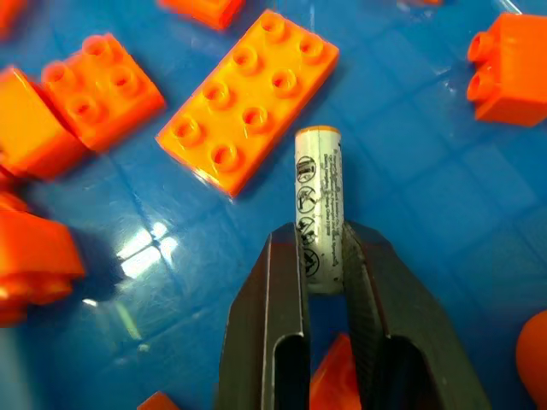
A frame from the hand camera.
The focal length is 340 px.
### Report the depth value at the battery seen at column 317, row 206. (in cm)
9.5 centimeters

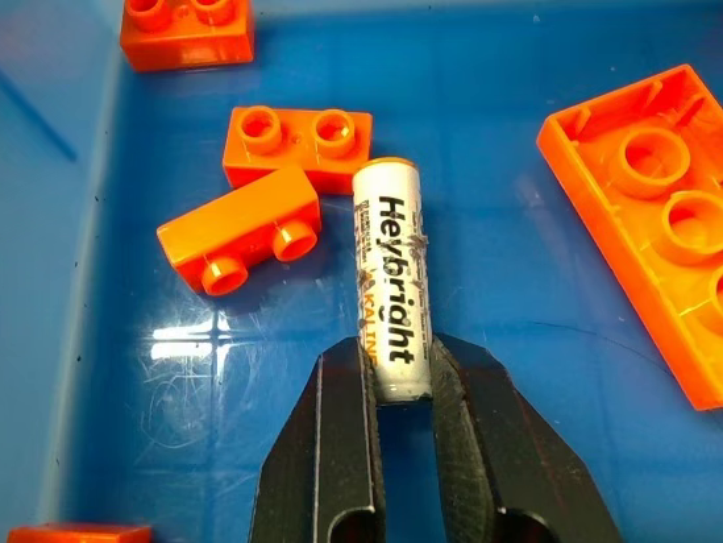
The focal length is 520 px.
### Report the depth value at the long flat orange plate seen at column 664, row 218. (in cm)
10.2 centimeters

